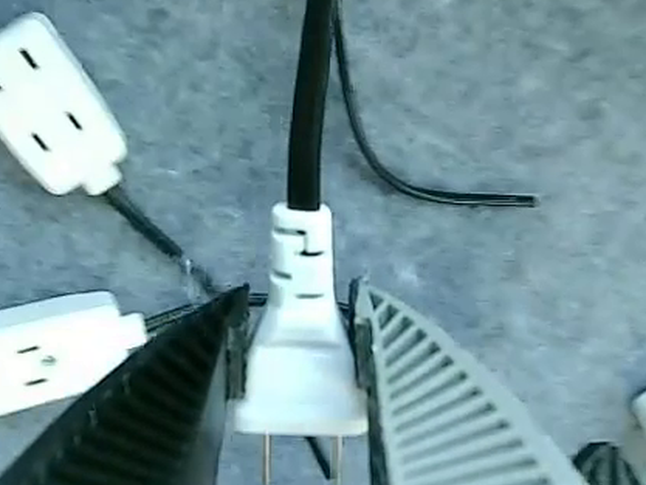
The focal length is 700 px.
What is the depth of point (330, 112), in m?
0.243
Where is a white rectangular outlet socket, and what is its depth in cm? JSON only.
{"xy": [42, 350], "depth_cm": 23.0}
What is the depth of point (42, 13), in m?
0.217
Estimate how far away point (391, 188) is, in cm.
25.5
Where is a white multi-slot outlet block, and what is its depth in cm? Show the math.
Pixel: (42, 101)
Endpoints: (4, 143), (92, 82)
Size in pixels = sqrt((92 - 4)**2 + (143 - 82)**2) = 107 px
Real size ~ 3.1 cm
Distance = focal length * real size / size in pixels = 700 * 3.1 / 107 = 20.3 cm
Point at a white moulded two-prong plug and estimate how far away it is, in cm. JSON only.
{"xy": [301, 368], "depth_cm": 12.3}
